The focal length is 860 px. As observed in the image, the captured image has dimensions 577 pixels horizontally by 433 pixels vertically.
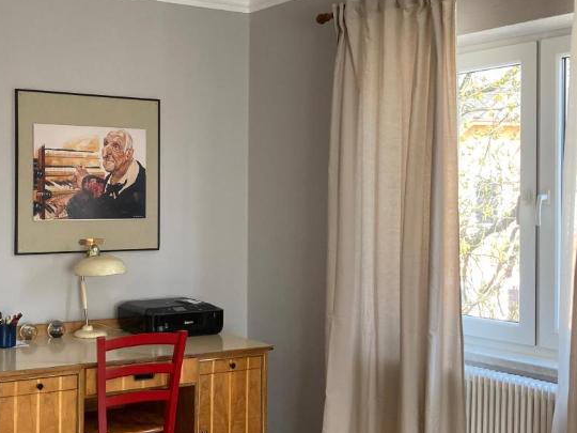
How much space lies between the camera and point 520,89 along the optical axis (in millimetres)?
3562

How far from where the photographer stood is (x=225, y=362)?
388cm

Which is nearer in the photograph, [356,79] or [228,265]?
[356,79]

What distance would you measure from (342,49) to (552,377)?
1.66 m

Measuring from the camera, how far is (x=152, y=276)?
4.49m

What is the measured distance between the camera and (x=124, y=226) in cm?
435

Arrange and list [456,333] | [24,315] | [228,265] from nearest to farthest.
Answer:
[456,333]
[24,315]
[228,265]

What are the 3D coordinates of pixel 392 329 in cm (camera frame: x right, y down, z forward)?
(44, 49, 374)

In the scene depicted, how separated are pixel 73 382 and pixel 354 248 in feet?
4.46

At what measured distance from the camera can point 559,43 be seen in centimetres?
343

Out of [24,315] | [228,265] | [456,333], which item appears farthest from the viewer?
[228,265]

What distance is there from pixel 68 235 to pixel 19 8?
44.6 inches

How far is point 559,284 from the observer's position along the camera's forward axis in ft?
10.6

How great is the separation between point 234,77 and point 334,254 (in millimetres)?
1358

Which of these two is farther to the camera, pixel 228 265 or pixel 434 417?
pixel 228 265

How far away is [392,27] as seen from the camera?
12.1 feet

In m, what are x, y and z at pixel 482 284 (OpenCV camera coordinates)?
(0.80, 0.29, 3.69)

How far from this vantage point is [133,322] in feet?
13.7

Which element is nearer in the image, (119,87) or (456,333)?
(456,333)

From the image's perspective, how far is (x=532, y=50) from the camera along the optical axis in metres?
3.52

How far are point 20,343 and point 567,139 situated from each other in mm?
2468

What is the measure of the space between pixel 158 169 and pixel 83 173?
437mm

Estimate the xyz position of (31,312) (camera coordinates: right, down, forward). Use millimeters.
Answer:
(-1255, 471, 4075)
